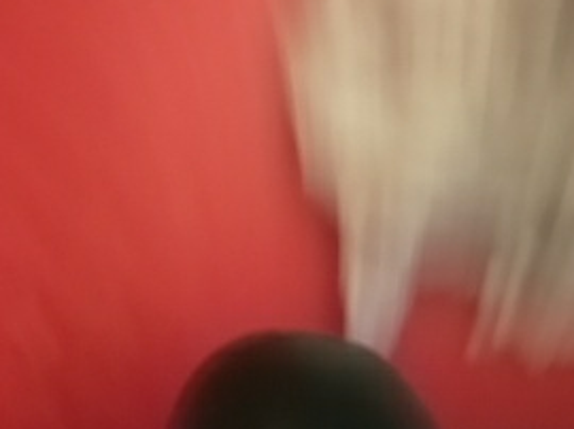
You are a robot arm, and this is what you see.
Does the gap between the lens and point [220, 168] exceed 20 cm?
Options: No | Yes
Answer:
No
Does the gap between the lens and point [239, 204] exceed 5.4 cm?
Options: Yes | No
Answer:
Yes
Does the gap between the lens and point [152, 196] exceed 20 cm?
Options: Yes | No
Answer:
No
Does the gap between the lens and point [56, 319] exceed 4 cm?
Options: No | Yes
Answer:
Yes
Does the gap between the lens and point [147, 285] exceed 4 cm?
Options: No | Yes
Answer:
Yes
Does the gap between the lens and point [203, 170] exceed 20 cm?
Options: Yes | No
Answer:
No
